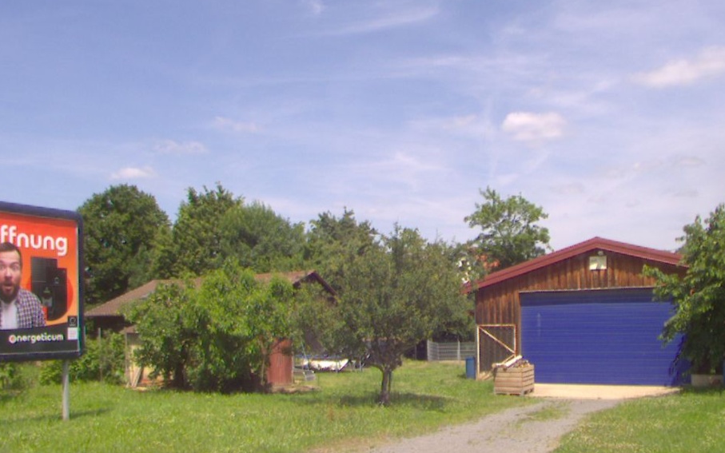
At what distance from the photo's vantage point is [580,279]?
1080 inches

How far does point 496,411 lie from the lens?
19821mm

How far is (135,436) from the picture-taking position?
43.5 feet

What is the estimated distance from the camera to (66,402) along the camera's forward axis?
1955 cm

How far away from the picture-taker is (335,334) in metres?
18.3

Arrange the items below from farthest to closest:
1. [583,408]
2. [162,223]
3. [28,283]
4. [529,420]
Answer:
[162,223]
[583,408]
[529,420]
[28,283]

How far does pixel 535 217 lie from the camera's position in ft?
198

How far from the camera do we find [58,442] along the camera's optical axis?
12.5 meters

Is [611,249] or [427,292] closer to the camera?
[427,292]

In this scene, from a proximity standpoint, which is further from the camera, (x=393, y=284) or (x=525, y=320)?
(x=525, y=320)

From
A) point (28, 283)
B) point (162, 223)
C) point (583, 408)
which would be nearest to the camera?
point (28, 283)

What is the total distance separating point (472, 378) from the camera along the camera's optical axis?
29.3 meters

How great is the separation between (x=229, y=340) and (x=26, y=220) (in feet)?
23.3

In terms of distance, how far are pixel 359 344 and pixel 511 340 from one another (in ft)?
38.6

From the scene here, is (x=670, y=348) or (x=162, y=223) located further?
(x=162, y=223)

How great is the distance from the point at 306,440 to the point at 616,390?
15.5 m

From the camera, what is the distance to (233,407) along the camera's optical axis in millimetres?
17926

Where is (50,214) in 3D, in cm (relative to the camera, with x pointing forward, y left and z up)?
(1561, 604, 19)

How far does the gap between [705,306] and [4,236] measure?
53.9 feet

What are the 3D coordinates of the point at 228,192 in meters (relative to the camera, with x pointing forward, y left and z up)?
(57.16, 9.55, 2.26)

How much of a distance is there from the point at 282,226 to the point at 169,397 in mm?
35856

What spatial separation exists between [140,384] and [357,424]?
12164 millimetres

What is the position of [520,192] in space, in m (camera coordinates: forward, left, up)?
(62.31, -12.49, 2.47)
